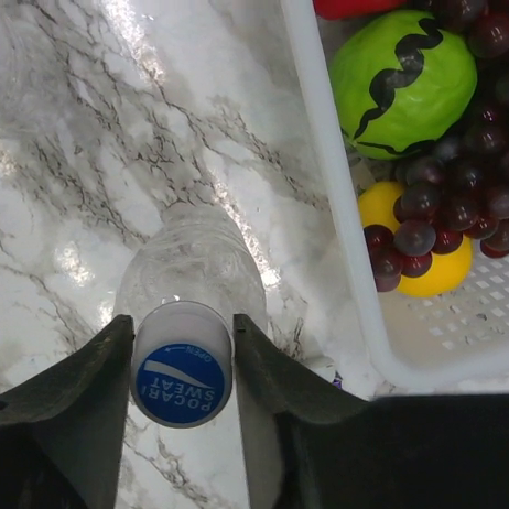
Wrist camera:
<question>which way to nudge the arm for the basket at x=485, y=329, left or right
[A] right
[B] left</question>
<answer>A</answer>
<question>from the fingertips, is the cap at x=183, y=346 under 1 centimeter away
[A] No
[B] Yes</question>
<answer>A</answer>
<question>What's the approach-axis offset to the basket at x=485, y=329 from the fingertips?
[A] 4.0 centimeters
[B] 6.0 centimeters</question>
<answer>B</answer>
